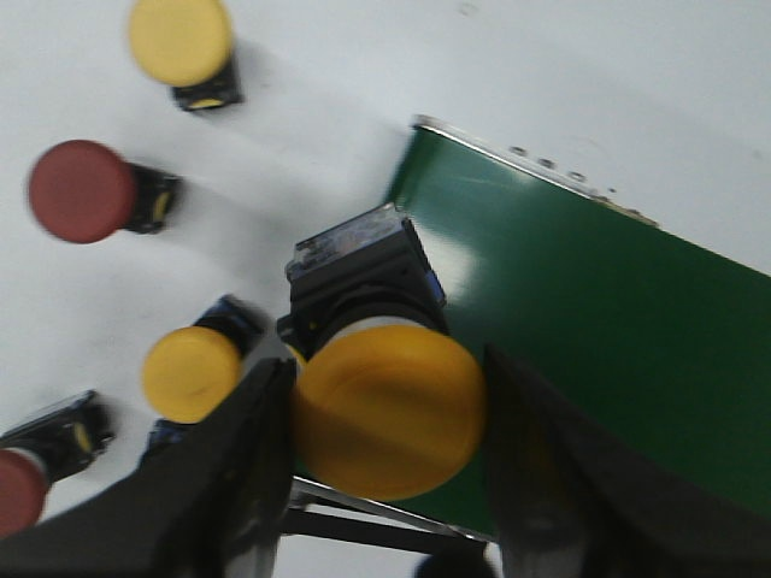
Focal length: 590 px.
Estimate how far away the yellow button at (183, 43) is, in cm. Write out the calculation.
Real size ≈ 3.6 cm
Edges: (130, 43), (231, 43)
Size in the image = 231 - 130 = 101 px
Distance from the camera = focal length * real size / size in the image = 590 * 3.6 / 101 = 21.0 cm
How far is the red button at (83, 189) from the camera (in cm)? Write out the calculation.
Real size ≈ 3.7 cm
Edges: (60, 236), (104, 147)
Size in the image = sqrt((104 - 60)^2 + (236 - 147)^2) = 99 px
Distance from the camera = focal length * real size / size in the image = 590 * 3.7 / 99 = 22.1 cm
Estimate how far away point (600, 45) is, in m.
0.31
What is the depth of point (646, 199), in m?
0.32
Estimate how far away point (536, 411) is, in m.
0.10
